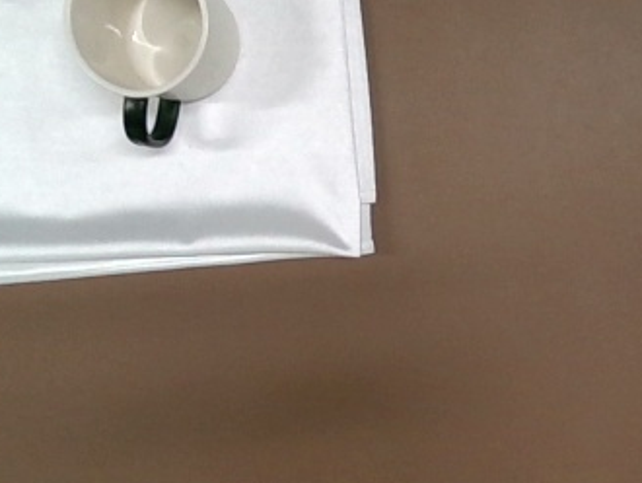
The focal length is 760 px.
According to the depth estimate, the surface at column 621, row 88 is fifty-three centimetres from the camera.
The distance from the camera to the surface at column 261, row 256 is fifty-nine centimetres.
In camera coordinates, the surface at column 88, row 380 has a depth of sixty-three centimetres.
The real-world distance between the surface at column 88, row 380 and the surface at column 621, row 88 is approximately forty-seven centimetres.
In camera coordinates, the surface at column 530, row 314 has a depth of fifty-six centimetres.
